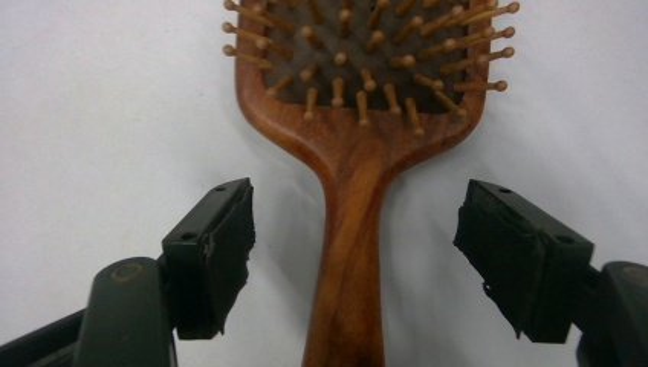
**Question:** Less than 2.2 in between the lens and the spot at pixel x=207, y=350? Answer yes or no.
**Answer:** No.

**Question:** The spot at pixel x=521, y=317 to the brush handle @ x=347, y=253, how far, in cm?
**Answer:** 4.9 cm.

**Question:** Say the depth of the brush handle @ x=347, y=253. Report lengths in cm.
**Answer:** 10.3 cm.

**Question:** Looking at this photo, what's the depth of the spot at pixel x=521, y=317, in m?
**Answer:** 0.070 m.

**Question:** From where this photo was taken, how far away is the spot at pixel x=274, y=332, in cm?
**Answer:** 11.6 cm.

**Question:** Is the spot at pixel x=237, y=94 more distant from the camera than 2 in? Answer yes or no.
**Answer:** Yes.

